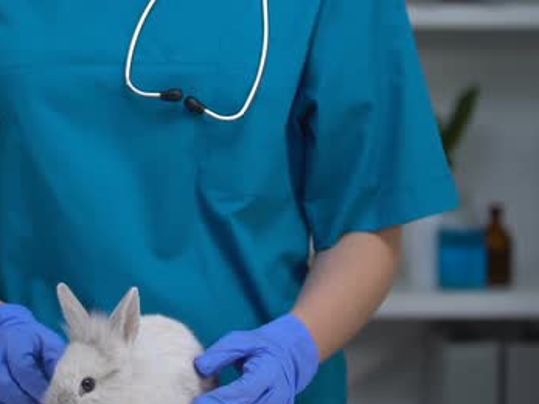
Input: Depth-wise, the blue latex glove located at 257,384 or the blue plastic container located at 462,258: which comes first?
Output: blue latex glove
Input: Hey, how wide's the blue plastic container located at 462,258 in metres? Leave out the unit.
Output: 0.06
Input: Compute the depth of the glass bottle located at 499,249 in camera coordinates. I need it in metres. Leave out the unit.
Output: 2.71
